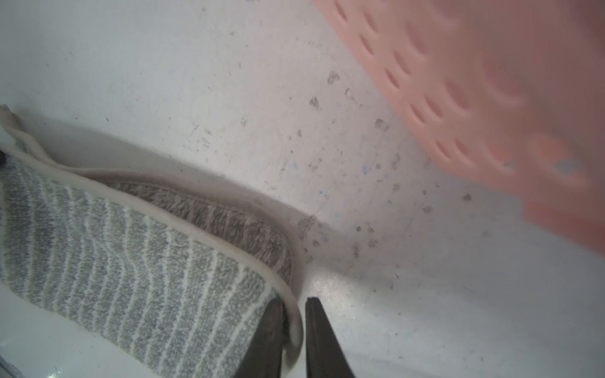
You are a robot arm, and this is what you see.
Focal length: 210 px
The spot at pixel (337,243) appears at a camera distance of 11.2 centimeters.
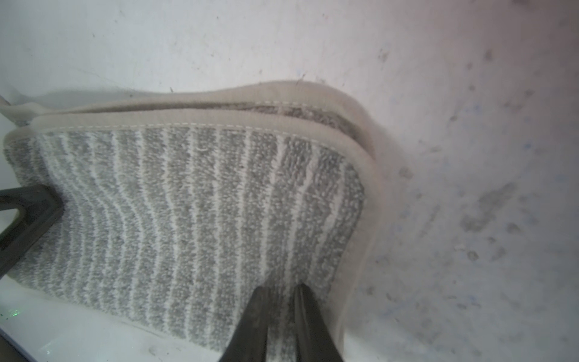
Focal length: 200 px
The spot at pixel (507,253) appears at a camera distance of 7.3 centimeters.
